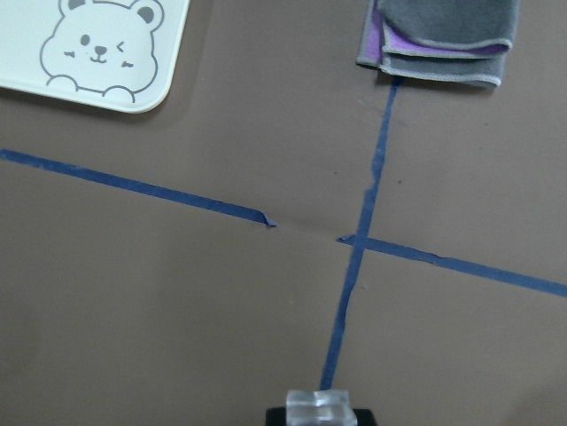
Q1. How far away from the viewer does the spot at (x=277, y=371) sit, in centimetres? Roughly is fine.
A1. 35

Q2. Camera-to-spot at (x=208, y=33) range, in centimetres? Roughly is fine.
A2. 37

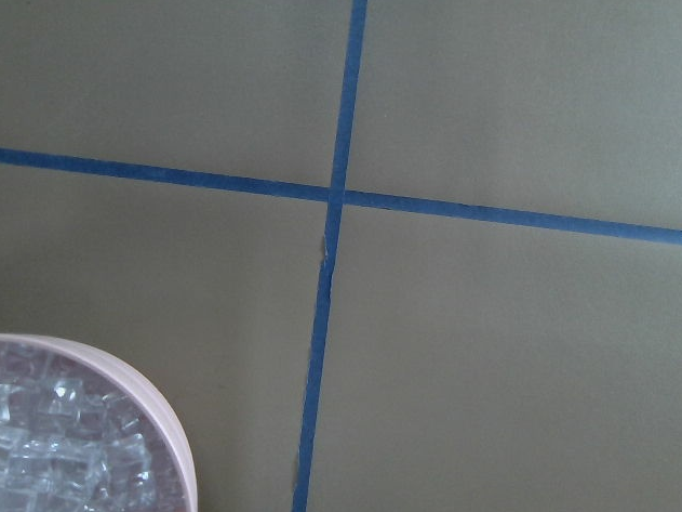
Q3. How far away from the viewer does the spot at (x=125, y=88) sit, in centimetres? Roughly is fine.
A3. 34

Q4. Camera-to-spot at (x=397, y=431) range, in centimetres? Roughly is fine.
A4. 35

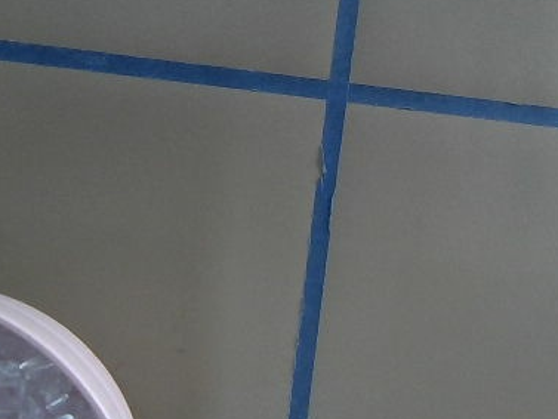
Q5. How far away from the viewer does the spot at (x=86, y=145) sit, in centimetres? Roughly is fine.
A5. 35

Q6. Camera-to-spot at (x=70, y=221) range, in centimetres? Roughly is fine.
A6. 35

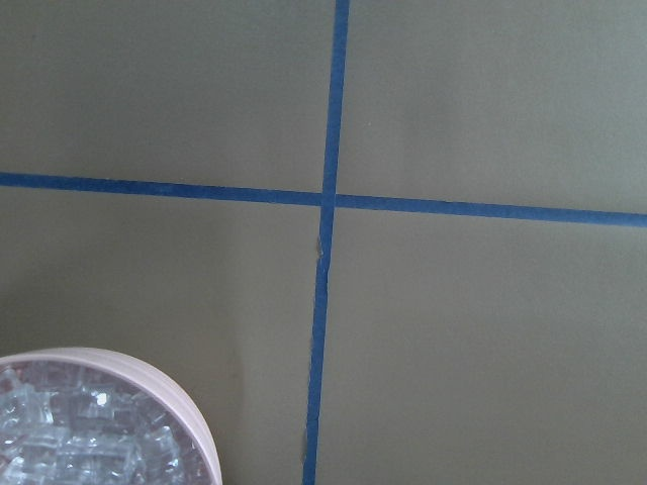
Q7. How far away from the viewer does the spot at (x=169, y=260) sit, in centimetres? Roughly is fine.
A7. 35

Q8. Camera-to-spot at (x=68, y=130) range, in centimetres? Roughly is fine.
A8. 34

